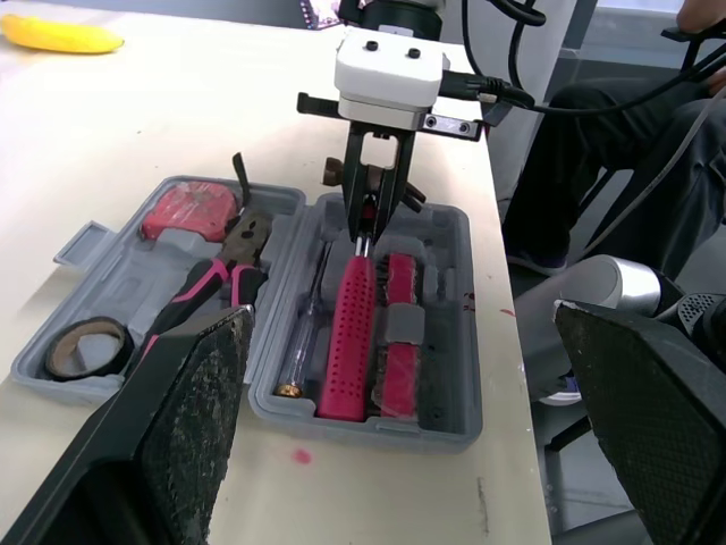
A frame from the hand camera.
Camera distance of the open tool case seen at (x=448, y=296)? Tell me briefly. I'd estimate 28.7 centimetres.
From where this photo was taken, how far away is the spot at pixel (x=168, y=452)? Tell me briefly. I'd say 6.1 centimetres.
Which is farther out, the spot at pixel (x=528, y=421) or the spot at pixel (x=640, y=268)? Tell me briefly. That would be the spot at pixel (x=640, y=268).
